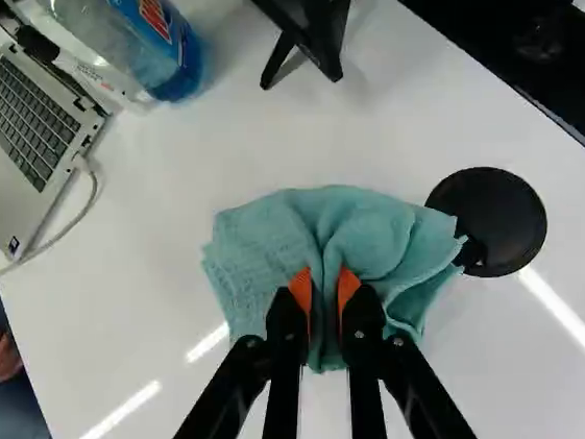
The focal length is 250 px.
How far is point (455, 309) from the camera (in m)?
0.193
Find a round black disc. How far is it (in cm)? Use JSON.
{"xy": [490, 222], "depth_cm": 19.5}
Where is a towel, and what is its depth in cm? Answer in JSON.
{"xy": [381, 230], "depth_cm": 15.8}
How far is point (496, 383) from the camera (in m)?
0.180
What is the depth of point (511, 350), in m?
0.181
